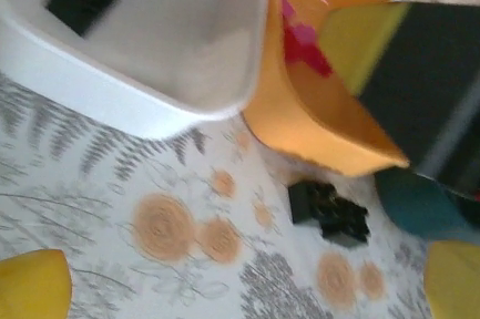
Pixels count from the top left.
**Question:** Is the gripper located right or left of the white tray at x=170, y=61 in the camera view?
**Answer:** right

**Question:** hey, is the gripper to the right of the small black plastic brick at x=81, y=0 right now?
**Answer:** yes

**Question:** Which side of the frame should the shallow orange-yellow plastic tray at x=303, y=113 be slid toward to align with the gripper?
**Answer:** left

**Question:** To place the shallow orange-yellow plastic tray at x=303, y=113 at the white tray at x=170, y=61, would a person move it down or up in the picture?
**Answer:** up

